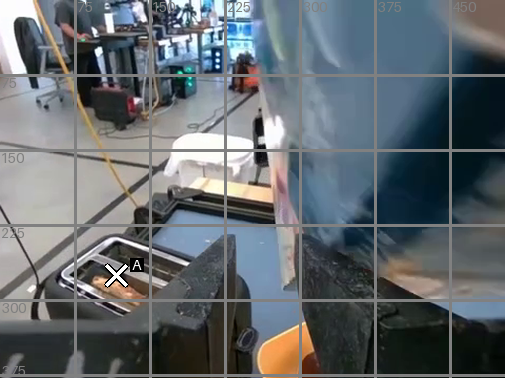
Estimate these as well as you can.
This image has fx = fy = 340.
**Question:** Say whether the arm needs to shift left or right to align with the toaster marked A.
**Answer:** left

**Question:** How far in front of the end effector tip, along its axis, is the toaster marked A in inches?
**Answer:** 9.9

